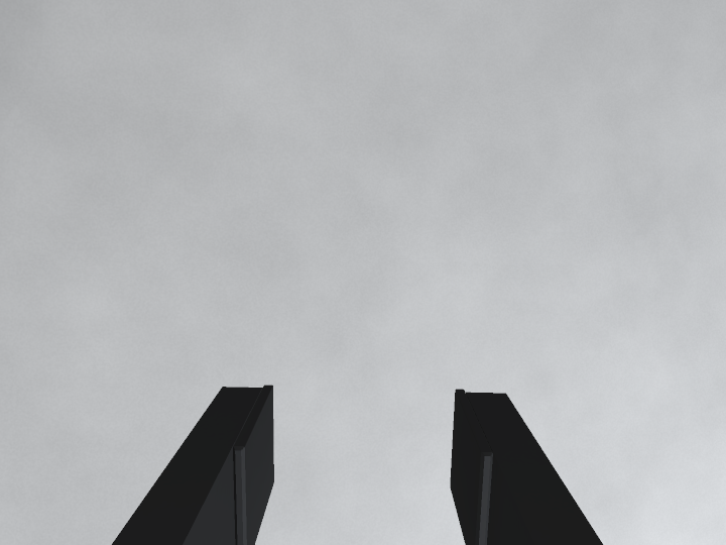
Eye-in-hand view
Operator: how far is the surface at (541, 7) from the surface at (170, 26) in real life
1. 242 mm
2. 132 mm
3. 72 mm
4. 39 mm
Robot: 2. 132 mm
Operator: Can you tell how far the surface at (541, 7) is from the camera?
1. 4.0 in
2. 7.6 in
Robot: 2. 7.6 in
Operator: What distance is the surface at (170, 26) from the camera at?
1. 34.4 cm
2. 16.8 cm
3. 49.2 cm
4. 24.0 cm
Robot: 2. 16.8 cm
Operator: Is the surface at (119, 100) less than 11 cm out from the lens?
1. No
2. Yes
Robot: 1. No
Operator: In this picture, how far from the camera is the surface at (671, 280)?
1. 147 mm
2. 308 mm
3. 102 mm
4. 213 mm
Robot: 4. 213 mm
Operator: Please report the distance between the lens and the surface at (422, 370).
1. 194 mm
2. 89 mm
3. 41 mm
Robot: 1. 194 mm
